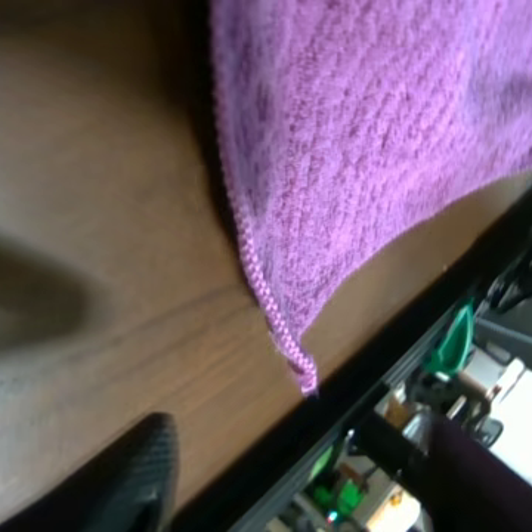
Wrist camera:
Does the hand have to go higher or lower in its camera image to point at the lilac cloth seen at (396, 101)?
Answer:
Up.
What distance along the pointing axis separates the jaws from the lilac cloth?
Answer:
7.0 centimeters.
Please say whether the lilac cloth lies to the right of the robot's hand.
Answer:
Yes.
